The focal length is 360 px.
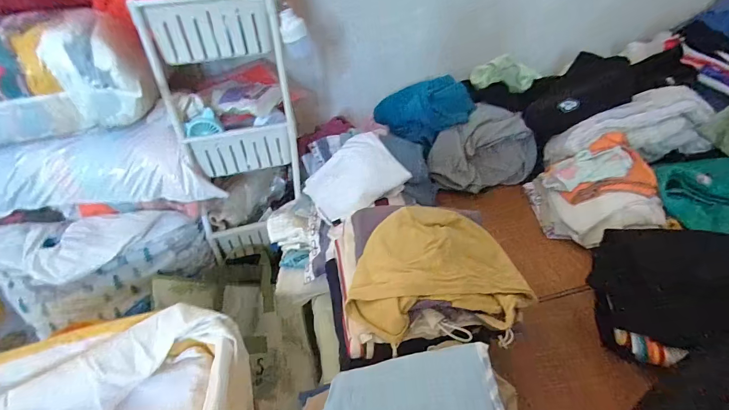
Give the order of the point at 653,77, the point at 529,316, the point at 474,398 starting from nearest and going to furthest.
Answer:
the point at 474,398 → the point at 529,316 → the point at 653,77

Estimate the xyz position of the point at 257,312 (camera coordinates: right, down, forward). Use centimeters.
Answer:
(-30.9, 30.9, 102.6)

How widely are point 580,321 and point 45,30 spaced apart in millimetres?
1156

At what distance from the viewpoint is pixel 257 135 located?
0.87 meters

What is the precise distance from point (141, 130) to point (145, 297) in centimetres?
42.8

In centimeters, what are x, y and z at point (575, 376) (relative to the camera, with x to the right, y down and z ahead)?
(40.4, 32.9, 68.2)

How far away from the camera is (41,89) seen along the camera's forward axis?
70.8 centimetres

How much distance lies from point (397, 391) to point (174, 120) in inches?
28.96

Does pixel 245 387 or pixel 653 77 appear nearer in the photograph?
pixel 245 387

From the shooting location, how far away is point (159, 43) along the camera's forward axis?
2.385 ft

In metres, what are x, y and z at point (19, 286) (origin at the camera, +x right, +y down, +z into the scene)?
(-0.803, 0.190, 0.830)

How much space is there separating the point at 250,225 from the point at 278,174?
19.1 cm

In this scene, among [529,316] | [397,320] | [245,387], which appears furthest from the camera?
[529,316]

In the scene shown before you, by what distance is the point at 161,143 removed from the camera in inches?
32.72

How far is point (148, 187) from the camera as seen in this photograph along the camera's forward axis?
85.7 centimetres

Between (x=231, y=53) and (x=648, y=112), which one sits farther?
(x=648, y=112)

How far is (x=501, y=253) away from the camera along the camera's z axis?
2.076ft

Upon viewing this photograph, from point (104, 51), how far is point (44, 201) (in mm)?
425

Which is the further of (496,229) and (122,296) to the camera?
(496,229)

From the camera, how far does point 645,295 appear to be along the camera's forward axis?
26.74 inches

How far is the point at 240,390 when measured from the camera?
544 mm

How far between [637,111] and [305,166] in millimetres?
928

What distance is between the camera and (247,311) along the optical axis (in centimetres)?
101.0
